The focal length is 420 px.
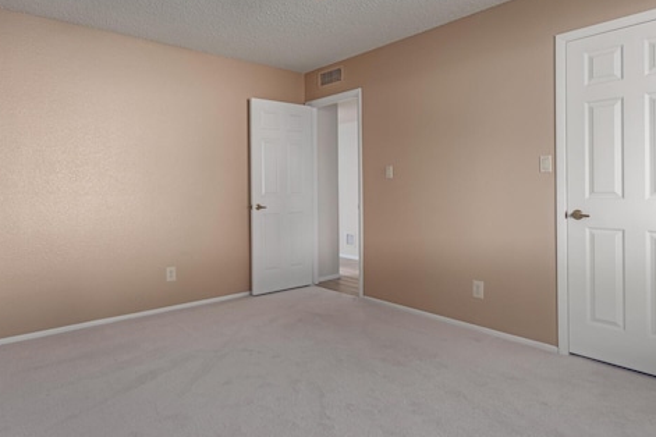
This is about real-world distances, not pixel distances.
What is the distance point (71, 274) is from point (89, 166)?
2.93 ft

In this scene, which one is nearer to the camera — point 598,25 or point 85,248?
point 598,25

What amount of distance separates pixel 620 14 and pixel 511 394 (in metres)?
2.33

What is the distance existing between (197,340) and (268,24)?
2.55 m

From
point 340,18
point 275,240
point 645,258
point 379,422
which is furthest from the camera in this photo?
point 275,240

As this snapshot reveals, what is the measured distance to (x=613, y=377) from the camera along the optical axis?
2.59m

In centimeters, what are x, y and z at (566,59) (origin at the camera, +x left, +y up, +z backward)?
(-158, 106, -279)

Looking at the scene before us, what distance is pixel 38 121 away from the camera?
10.3ft

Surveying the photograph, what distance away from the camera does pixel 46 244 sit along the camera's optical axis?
323 centimetres

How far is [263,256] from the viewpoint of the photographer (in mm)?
4535

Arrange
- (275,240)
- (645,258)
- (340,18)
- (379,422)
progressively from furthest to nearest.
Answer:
(275,240) > (340,18) > (645,258) > (379,422)

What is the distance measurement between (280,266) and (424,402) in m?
2.65

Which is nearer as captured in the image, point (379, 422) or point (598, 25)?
point (379, 422)

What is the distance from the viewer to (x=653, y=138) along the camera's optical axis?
2.48 metres

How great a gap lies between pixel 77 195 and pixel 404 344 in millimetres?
2821

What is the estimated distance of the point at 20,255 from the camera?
10.2 ft

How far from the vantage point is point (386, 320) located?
367 centimetres

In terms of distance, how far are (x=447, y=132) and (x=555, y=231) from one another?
1129 mm

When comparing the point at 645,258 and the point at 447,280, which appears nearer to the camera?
the point at 645,258

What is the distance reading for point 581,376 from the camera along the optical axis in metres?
2.61

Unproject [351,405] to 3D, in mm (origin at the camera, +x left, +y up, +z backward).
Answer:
(-117, -955, -2245)

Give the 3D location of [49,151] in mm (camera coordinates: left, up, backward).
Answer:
(2188, 533, -3197)

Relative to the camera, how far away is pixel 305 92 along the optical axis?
4927mm
